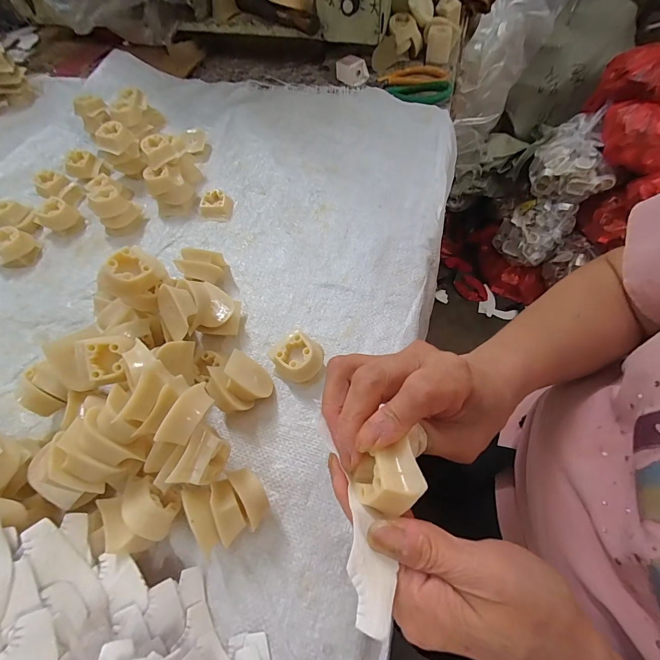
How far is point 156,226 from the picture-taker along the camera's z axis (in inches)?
17.08

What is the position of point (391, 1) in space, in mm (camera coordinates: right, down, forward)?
(100, -529, 557)

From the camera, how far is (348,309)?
0.36m

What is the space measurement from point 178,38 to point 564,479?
865 mm

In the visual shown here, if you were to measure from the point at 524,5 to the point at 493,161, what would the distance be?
0.37 meters

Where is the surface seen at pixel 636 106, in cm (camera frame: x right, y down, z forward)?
(79.2, -57.8, 89.3)

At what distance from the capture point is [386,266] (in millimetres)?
380

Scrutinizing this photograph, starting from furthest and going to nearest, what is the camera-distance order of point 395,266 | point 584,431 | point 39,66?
point 39,66 → point 395,266 → point 584,431

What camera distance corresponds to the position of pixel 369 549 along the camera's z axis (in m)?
0.15

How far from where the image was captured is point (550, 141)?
1052 millimetres

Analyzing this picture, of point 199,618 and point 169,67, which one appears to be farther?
point 169,67

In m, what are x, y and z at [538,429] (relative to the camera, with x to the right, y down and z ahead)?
(0.174, 0.083, 0.288)

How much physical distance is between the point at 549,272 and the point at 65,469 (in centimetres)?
126.1

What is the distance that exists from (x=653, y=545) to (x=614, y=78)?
1.25 m

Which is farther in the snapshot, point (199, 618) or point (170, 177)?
point (170, 177)

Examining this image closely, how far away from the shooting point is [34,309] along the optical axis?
1.230 feet

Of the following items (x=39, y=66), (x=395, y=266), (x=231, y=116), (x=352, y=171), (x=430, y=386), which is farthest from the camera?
(x=39, y=66)

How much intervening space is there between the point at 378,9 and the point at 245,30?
9.07 inches

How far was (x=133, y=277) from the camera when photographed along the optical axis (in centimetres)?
28.3

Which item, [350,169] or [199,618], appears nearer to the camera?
[199,618]

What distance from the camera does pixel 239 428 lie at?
1.000 feet

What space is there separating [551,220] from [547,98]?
1.378 ft

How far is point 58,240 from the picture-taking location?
0.43 m
